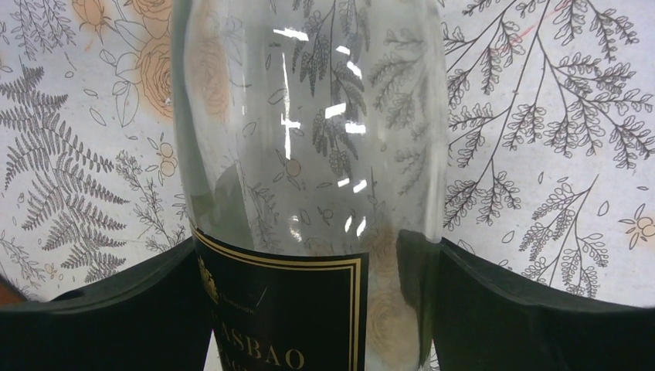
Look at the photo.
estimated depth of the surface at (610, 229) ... 136 mm.
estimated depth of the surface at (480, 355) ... 83 mm.
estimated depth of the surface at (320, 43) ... 135 mm.
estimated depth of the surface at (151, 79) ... 169 mm.
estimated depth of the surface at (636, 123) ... 123 mm.
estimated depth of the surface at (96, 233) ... 215 mm.
